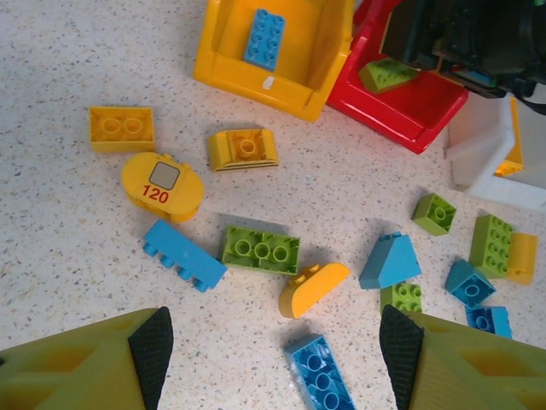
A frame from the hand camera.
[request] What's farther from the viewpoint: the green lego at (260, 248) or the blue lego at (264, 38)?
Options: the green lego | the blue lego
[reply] the blue lego
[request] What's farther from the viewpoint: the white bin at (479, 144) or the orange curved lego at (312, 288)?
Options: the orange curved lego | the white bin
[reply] the white bin
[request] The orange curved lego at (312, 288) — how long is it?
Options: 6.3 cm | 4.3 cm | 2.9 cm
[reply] 6.3 cm
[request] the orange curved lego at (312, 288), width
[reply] 2.6 cm
